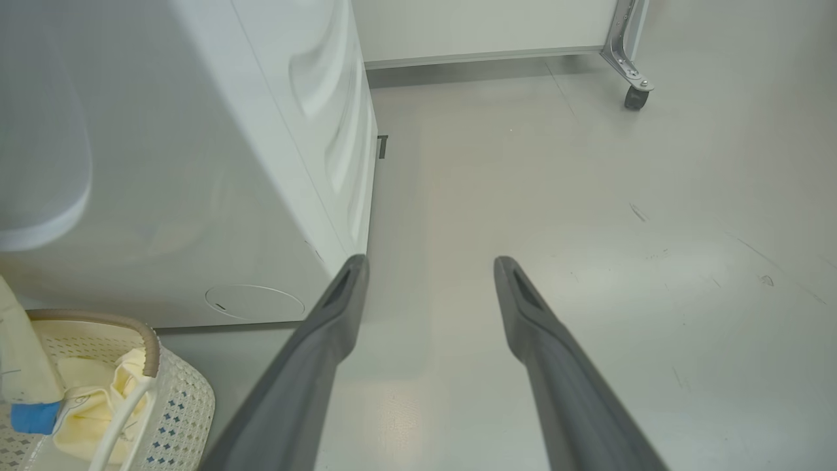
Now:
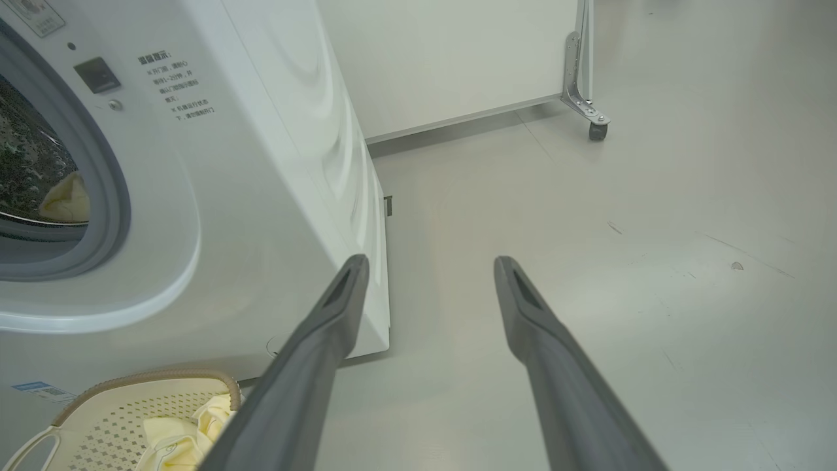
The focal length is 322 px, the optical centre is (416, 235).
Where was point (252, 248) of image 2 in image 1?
[166, 173]
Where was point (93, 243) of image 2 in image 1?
out of view
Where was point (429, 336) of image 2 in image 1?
[406, 306]
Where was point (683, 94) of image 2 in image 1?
[734, 73]
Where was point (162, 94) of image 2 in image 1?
out of view
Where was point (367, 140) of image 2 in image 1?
[367, 64]
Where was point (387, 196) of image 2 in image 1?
[382, 135]
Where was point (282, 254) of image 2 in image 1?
[211, 187]
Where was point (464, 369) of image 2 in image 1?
[440, 351]
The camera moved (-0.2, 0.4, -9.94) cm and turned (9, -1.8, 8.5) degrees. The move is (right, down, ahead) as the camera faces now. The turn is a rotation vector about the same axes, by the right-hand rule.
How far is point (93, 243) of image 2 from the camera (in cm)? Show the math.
Same point in image 1: out of view, so can't triangulate
Depth by eye ≈ 31.6 cm
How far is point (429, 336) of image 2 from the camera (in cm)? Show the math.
Same point in image 1: (406, 306)
Lens distortion: small
Without the rotation = (406, 306) rotated by (-9, 1.8, -8.5) degrees = (431, 361)
Disparity in y = 361 − 336 = 25 px
Pixels from centre = 361 − 235 = 126 px
Depth = (focal length × move down − pixels from centre × move ahead) / disparity = (322 × 0.4 − 126 × (-9.94)) / 25 = (128.8 − (-1252.44)) / 25 = 1381.24 / 25 = 55.2 cm
